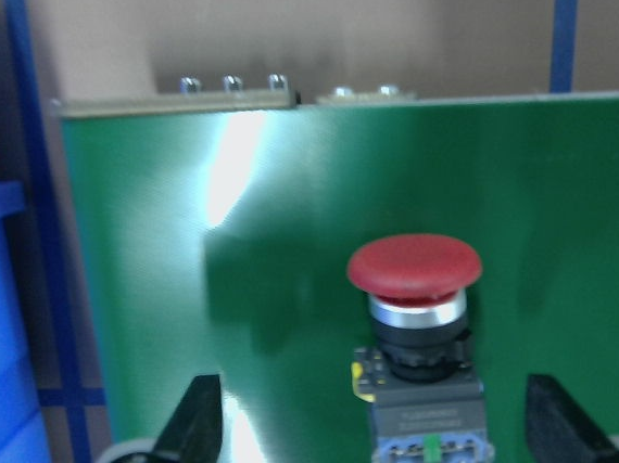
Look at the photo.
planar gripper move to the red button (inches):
0.4 right, 1.5 up
